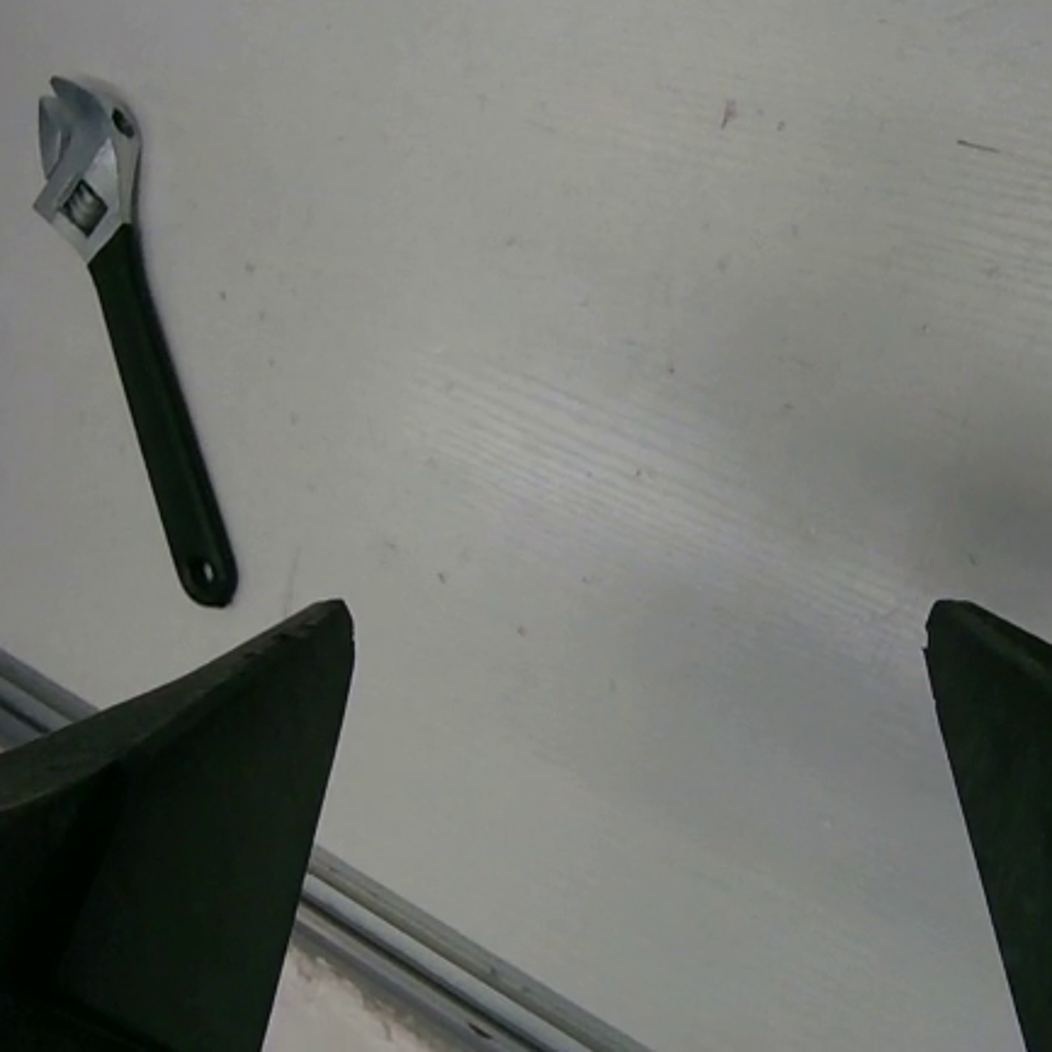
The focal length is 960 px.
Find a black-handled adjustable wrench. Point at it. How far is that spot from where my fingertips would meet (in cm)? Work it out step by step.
Where the fingertips would meet: pixel (635, 626), depth: about 14.9 cm
Black-handled adjustable wrench: pixel (88, 134), depth: about 32.3 cm
Forward = object depth - fingertip depth = 32.3 - 14.9 = 17.4 cm
Right of the fingertips: about -18.9 cm
Down from the fingertips: about -13.9 cm
Total distance = sqrt(forward^2 + right^2 + down^2) = sqrt(17.4^2 + (-18.9)^2 + (-13.9)^2) = 29.2 cm
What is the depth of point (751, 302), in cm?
24.8
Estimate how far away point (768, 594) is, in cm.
25.5
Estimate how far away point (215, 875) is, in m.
0.102
